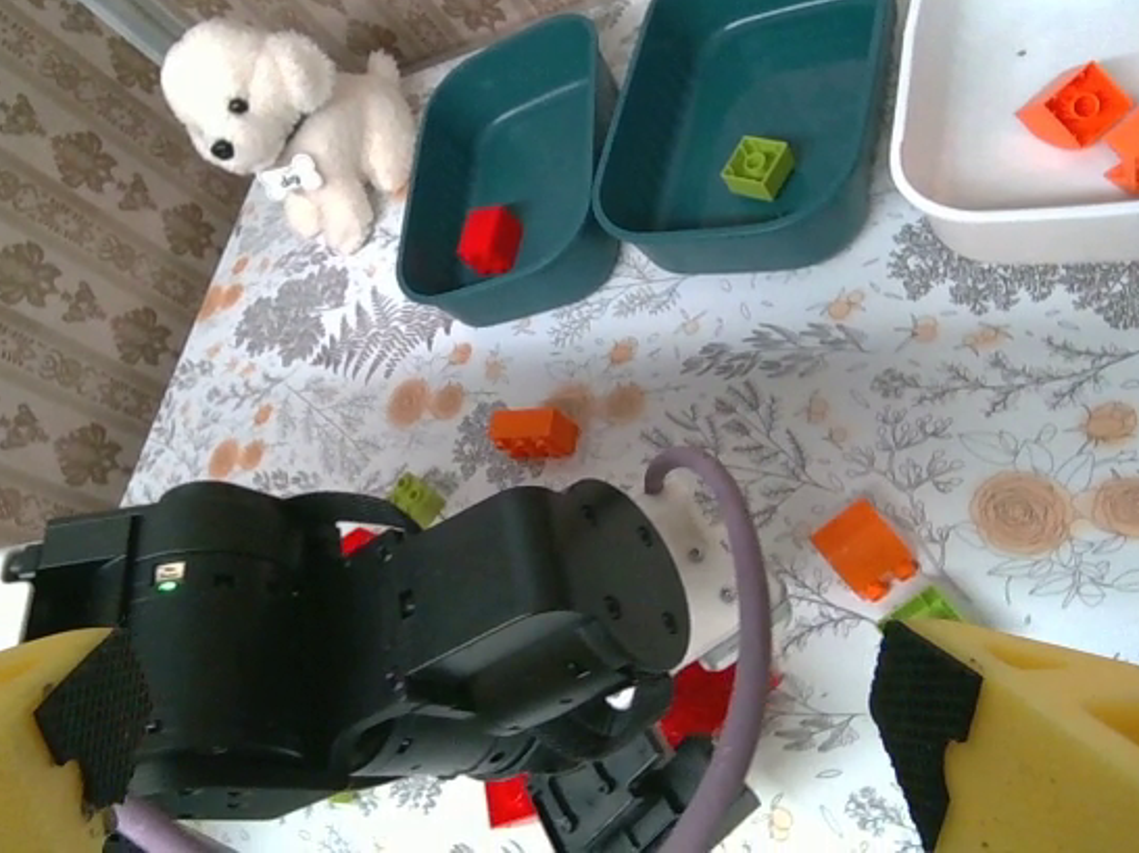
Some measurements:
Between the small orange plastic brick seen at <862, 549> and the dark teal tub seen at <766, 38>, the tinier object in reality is the small orange plastic brick.
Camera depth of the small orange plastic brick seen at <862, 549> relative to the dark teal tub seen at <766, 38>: closer.
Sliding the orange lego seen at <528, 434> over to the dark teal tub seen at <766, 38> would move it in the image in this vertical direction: up.
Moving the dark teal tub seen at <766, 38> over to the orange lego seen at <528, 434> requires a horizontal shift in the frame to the left.
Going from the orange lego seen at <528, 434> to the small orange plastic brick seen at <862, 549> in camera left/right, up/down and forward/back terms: 15 centimetres to the right, 4 centimetres down and 13 centimetres back.
